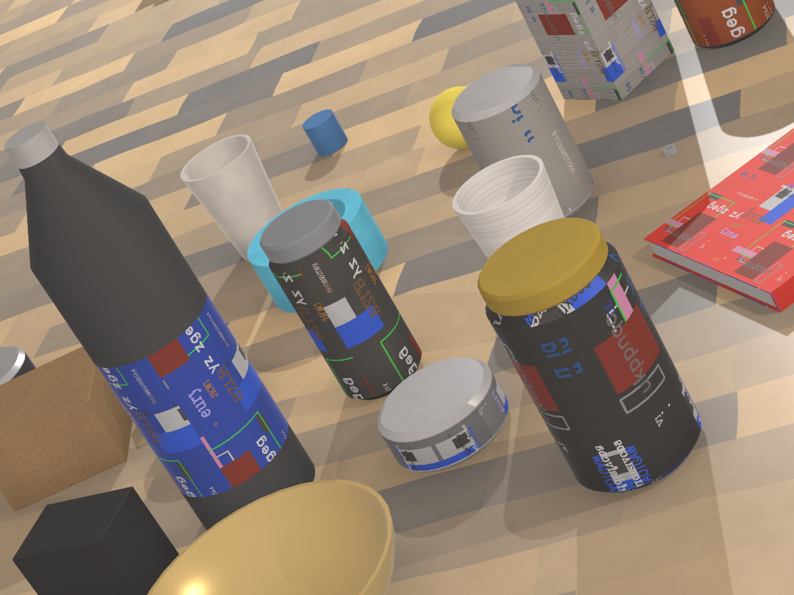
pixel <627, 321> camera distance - 1.1 meters
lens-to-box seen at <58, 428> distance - 1.5 meters
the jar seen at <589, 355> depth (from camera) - 1.1 meters
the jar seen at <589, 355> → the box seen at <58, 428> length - 0.5 meters
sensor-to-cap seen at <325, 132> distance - 1.8 meters
